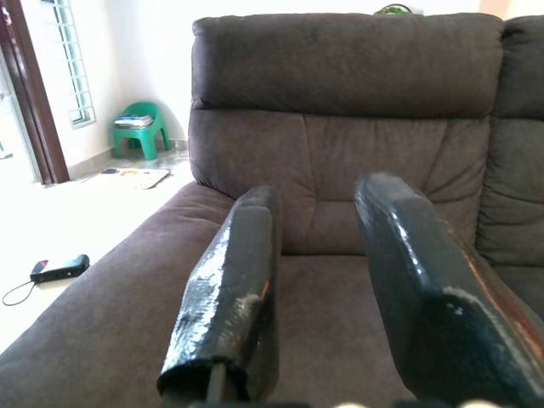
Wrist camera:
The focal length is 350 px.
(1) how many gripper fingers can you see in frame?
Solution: two fingers
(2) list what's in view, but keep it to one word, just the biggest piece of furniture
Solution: Sofa
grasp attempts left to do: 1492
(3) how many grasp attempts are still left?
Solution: There are 1492 grasp attempts left.
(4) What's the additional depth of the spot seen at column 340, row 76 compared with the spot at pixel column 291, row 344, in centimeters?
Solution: approximately 19.7 cm
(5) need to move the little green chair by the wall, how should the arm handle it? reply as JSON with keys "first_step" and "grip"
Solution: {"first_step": "clear the stack off the seat", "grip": "close on the top edge of the backrest and lift gently"}
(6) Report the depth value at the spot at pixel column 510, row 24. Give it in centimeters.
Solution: approximately 73.5 cm
